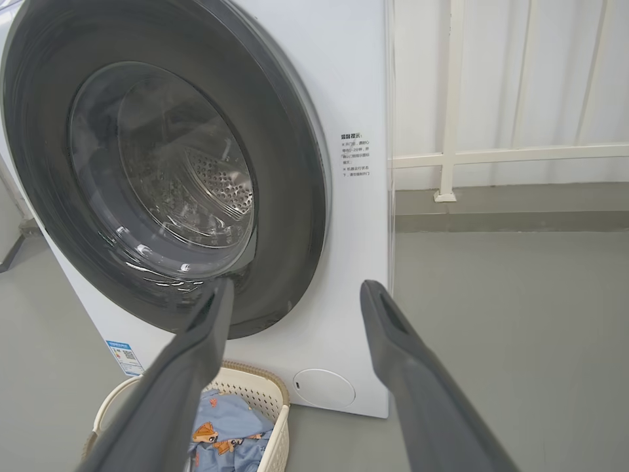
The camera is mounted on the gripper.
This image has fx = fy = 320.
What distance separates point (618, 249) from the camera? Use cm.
93.4 centimetres.
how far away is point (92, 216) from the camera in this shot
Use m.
0.469 metres.
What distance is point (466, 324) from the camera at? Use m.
0.746 metres.
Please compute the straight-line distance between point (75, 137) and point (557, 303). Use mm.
1003 millimetres.
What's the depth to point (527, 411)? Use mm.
558 millimetres.
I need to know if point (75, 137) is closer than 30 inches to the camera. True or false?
True.
